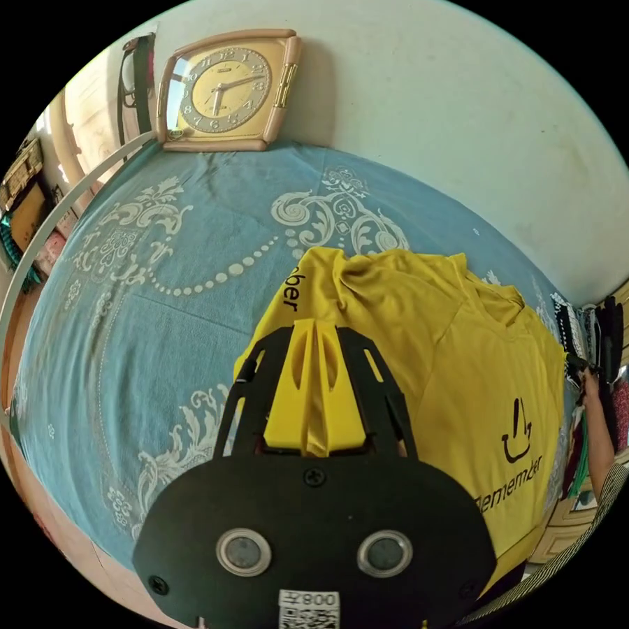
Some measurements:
Estimate, in the real 3D scene, the distance from the blue patterned bed sheet seen at x=152, y=337 to the yellow short-sleeve shirt seen at x=466, y=379. Answer: 53.5 cm
For this image, determine the depth of the blue patterned bed sheet seen at x=152, y=337. Answer: 23.2 cm
What's the z-distance of the surface at x=328, y=161 from the camera? Answer: 50.5 cm
Could you estimate how far the yellow short-sleeve shirt seen at x=466, y=379 is from the camera? Answer: 28.5 cm
How much distance lies between the surface at x=176, y=352 and the surface at x=203, y=433, point to point? Answer: 11.7 cm
Need to know how much deeper the surface at x=270, y=265 is than the surface at x=176, y=352. Answer: 8.4 cm
How much farther from the viewer is the surface at x=442, y=386 than the surface at x=203, y=433? Answer: 7.3 cm
Guess how far the surface at x=469, y=459 is from the lens. Answer: 22.1 cm
